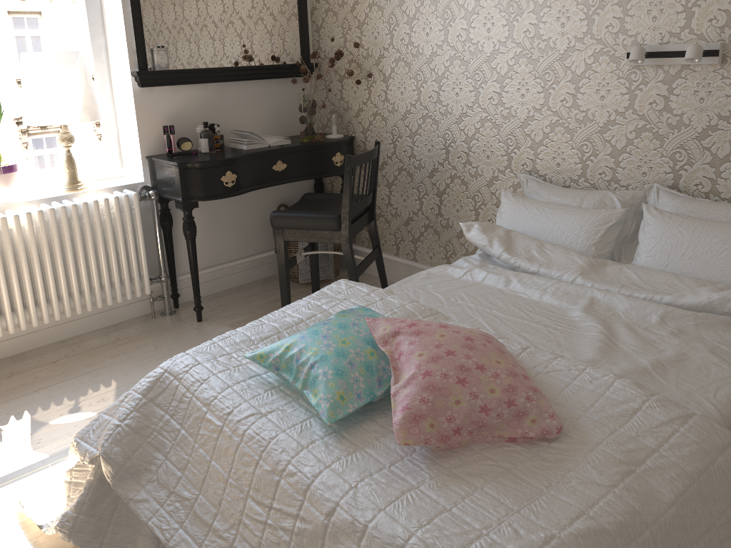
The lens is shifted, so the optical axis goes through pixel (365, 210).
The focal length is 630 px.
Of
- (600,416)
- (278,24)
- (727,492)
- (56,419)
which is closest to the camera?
(727,492)

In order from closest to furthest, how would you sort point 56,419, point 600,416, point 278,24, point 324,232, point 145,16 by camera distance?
1. point 600,416
2. point 56,419
3. point 324,232
4. point 145,16
5. point 278,24

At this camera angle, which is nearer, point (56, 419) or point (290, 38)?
point (56, 419)

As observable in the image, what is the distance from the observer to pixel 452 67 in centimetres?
302

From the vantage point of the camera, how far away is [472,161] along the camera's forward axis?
9.99 ft

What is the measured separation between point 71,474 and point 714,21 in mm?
2483

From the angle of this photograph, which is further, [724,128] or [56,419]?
[56,419]

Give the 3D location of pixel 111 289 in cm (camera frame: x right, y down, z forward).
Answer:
(-123, 38, 305)

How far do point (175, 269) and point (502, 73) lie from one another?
1.93 m

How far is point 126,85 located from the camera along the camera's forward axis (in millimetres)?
3135

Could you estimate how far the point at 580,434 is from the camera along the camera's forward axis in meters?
1.27

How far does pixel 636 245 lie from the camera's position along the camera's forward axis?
2.35m

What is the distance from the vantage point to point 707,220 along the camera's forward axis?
205 centimetres

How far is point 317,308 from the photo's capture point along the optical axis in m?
1.90

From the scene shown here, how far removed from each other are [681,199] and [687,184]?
119 millimetres

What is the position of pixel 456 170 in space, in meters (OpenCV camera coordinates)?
(0.45, -0.20, 3.13)

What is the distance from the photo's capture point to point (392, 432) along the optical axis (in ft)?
4.32

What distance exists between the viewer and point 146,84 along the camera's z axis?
310 cm

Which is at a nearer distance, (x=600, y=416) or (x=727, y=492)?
(x=727, y=492)

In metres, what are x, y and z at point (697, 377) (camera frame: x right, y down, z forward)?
(0.81, 0.41, 1.53)

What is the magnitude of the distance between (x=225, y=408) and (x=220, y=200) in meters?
2.17

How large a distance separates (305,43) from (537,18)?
154cm

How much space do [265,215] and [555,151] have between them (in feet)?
5.80
